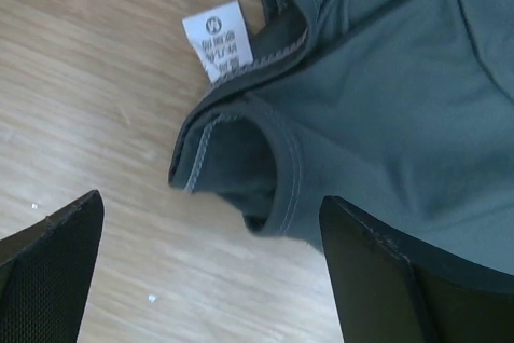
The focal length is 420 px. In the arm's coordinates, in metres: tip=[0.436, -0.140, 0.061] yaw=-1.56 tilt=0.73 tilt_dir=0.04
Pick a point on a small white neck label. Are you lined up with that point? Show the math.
Small white neck label: at (217, 31)
Going straight down, the gripper lands at: (217, 187)
Gap right in the image ≈ 0.000 m
Gap up in the image ≈ 0.065 m
Image right, in the arm's axes = (cos(yaw), sin(yaw)) = (cos(-1.56), sin(-1.56)) = (0.011, -1.000)
Image up, in the arm's axes = (-sin(yaw), cos(yaw)) = (1.000, 0.011)
Move = gap right × image right + gap up × image up = 0.000 × (0.011, -1.000) + 0.065 × (1.000, 0.011) = (0.065, 0.001) m
New position = tip + move = (0.436, -0.140) + (0.065, 0.001) = (0.501, -0.139) m
Distance to move = √(0.065² + 0.001²) = 0.065 m
Lined up (within 0.02 m)? 0.065 ≥ 0.02, so no
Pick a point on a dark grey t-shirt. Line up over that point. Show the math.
Dark grey t-shirt: at (401, 92)
Going straight down, the gripper lands at: (217, 187)
Gap right in the image ≈ 0.079 m
Gap up in the image ≈ 0.039 m
Image right, in the arm's axes = (cos(yaw), sin(yaw)) = (cos(-1.56), sin(-1.56)) = (0.011, -1.000)
Image up, in the arm's axes = (-sin(yaw), cos(yaw)) = (1.000, 0.011)
Move = gap right × image right + gap up × image up = 0.079 × (0.011, -1.000) + 0.039 × (1.000, 0.011) = (0.040, -0.079) m
New position = tip + move = (0.436, -0.140) + (0.040, -0.079) = (0.476, -0.219) m
Distance to move = √(0.040² + (-0.079)²) = 0.089 m
Lined up before the move (within 0.02 m)? 0.089 ≥ 0.02, so no
